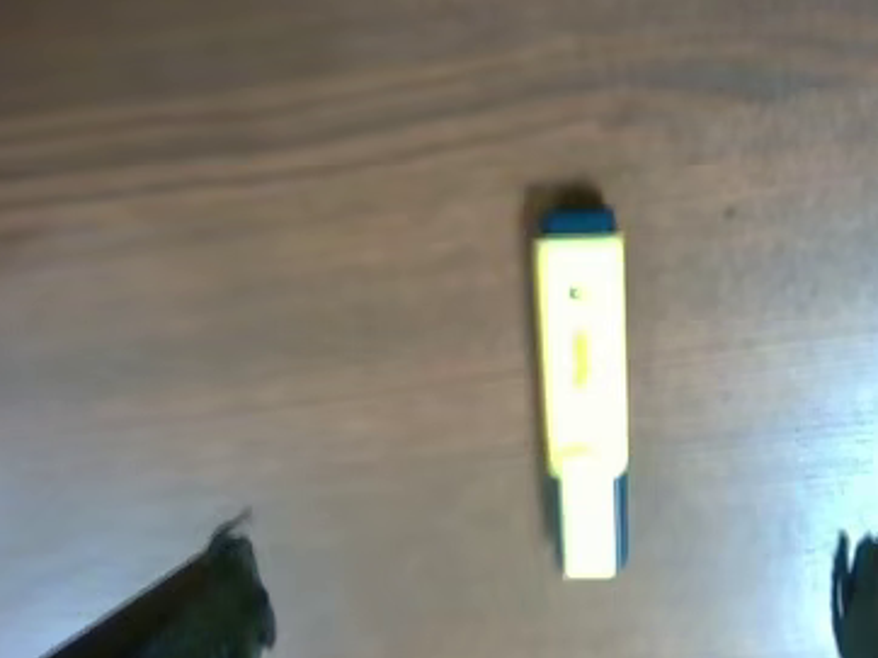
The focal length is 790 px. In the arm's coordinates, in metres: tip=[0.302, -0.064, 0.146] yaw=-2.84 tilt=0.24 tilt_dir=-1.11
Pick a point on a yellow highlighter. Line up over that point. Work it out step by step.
Yellow highlighter: pixel (580, 292)
Spot straight below the gripper: (576, 313)
Offset right in the image ≈ 0.002 m
Offset up in the image ≈ 0.007 m
Image right, in the arm's axes = (cos(yaw), sin(yaw)) = (cos(-2.84), sin(-2.84)) = (-0.955, -0.297)
Image up, in the arm's axes = (-sin(yaw), cos(yaw)) = (0.297, -0.955)
Move = offset right × image right + offset up × image up = 0.002 × (-0.955, -0.297) + 0.007 × (0.297, -0.955) = (0.000, -0.007) m
Target = tip + move = (0.302, -0.064) + (0.000, -0.007) = (0.302, -0.071) m
Length of the move = √(0.000² + (-0.007)²) = 0.007 m
Lined up before the move (within 0.02 m)? 0.007 < 0.02, so yes
